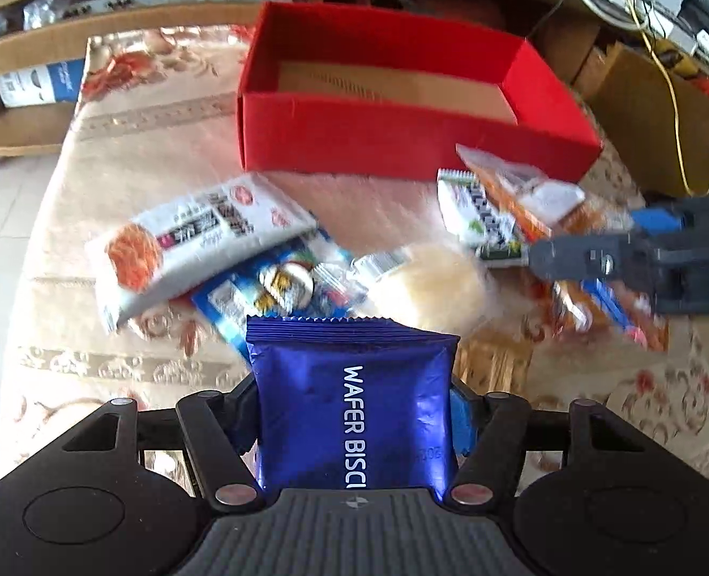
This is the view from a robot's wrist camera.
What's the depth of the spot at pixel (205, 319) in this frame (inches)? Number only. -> 8.6
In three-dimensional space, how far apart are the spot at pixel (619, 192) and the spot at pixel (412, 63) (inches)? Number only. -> 10.3
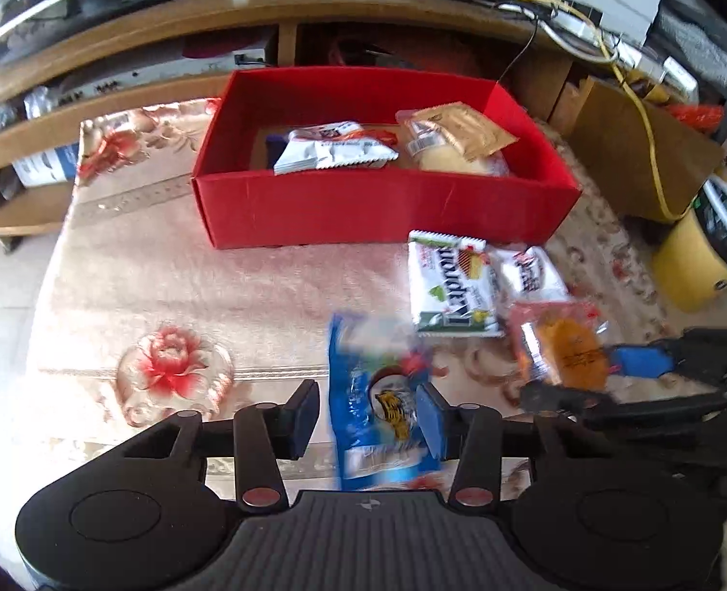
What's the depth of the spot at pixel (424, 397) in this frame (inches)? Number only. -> 5.0
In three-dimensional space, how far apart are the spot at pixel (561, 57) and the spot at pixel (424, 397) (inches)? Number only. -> 22.8
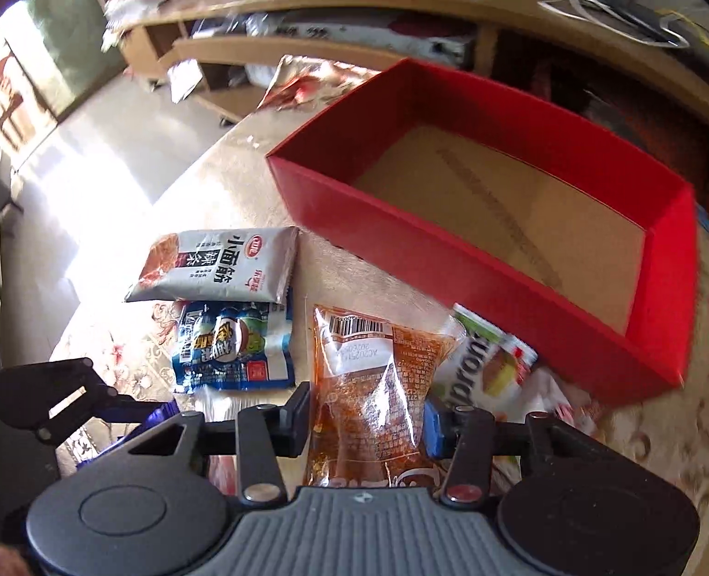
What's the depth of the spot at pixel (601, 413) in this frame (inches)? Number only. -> 6.6
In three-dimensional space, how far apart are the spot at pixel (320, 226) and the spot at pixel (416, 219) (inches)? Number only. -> 3.6
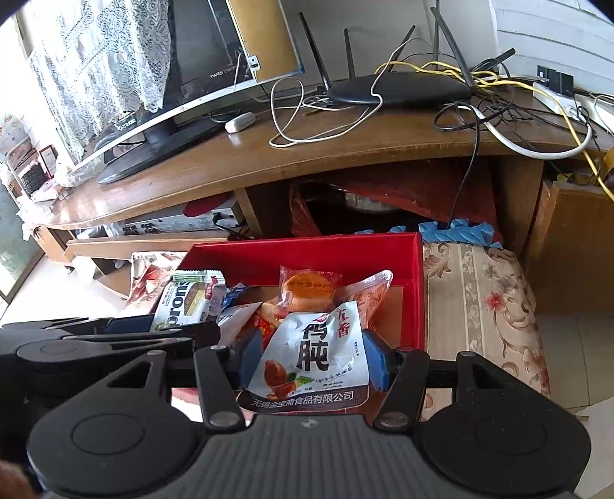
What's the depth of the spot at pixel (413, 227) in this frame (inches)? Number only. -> 15.5
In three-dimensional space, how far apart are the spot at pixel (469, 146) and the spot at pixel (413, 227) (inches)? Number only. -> 6.2
